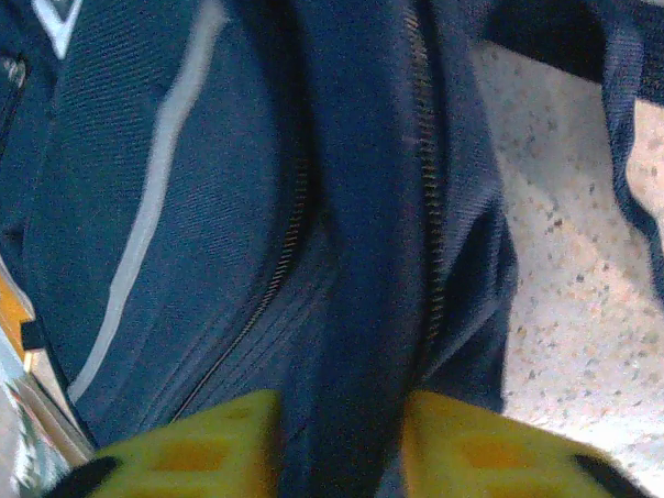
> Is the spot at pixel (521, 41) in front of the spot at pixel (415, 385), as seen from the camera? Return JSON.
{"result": false}
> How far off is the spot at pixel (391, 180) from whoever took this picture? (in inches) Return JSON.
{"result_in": 3.0}
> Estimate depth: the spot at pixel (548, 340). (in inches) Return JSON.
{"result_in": 6.1}
